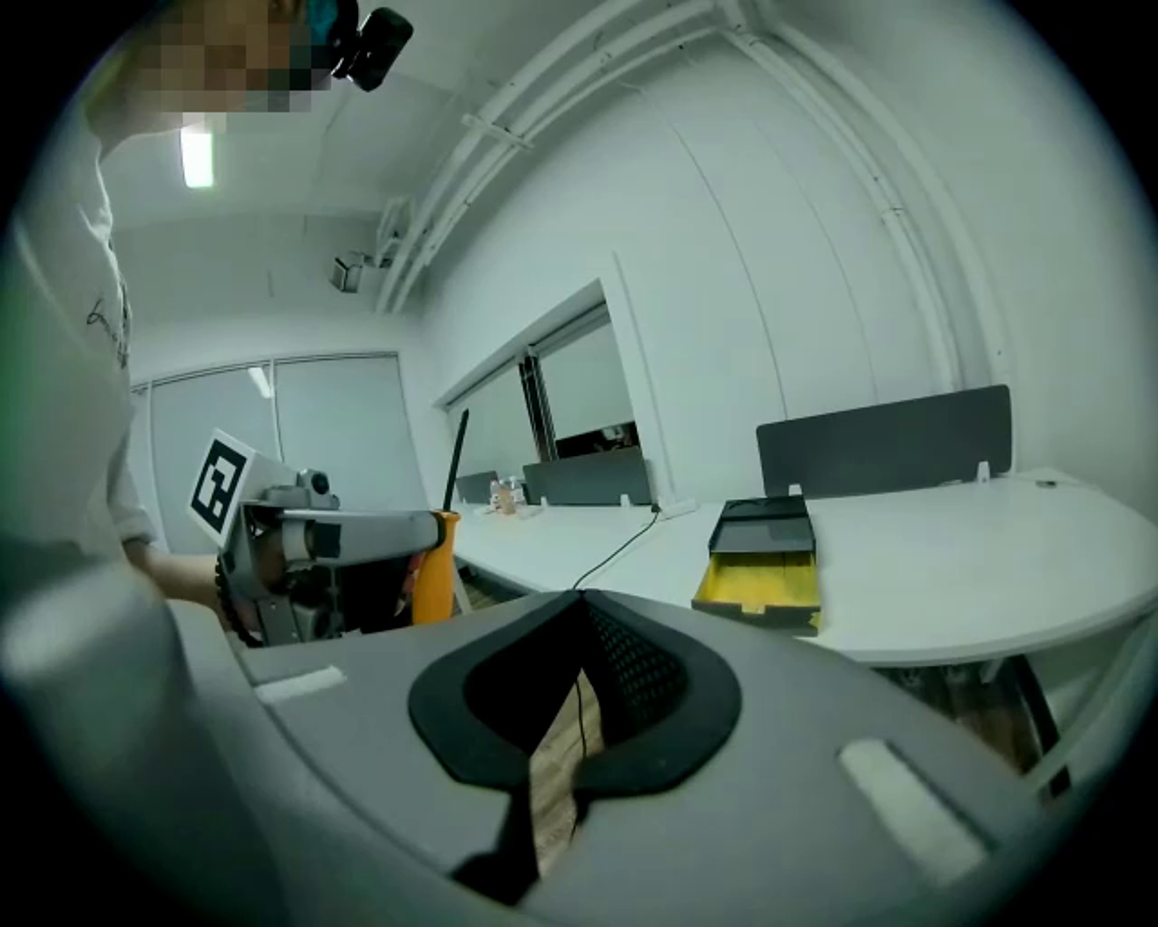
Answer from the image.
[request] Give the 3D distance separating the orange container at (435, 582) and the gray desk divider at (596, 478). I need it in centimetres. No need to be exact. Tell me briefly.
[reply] Roughly 109 centimeters.
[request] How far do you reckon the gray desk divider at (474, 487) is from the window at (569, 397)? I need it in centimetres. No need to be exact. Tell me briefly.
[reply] 112 centimeters or so.
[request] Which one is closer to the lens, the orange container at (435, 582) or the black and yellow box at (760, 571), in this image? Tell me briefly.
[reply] The orange container, I think.
